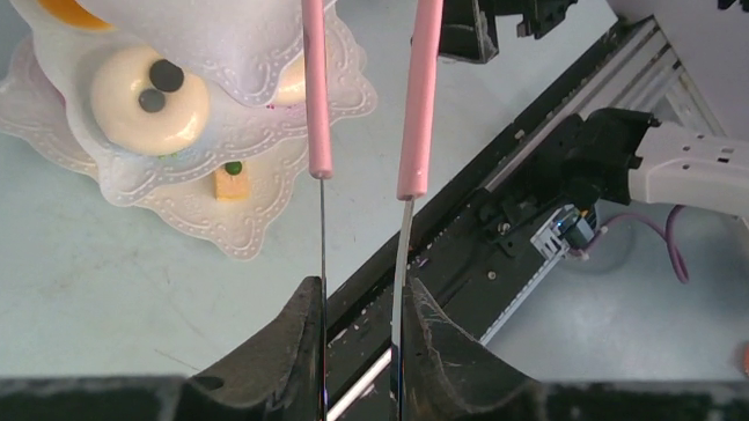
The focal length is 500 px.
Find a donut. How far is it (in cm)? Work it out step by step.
Location: (148, 98)
Edge pixels: (96, 73), (198, 136)
Size in the image = √((198 − 96)² + (136 − 73)²) = 120 px
Physical size ≈ 6.9 cm
Distance = focal length × physical size ÷ size in the image = 500 × 6.9 ÷ 120 = 28.8 cm
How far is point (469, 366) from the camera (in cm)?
8.1
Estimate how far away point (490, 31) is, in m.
0.34
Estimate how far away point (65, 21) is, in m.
0.29
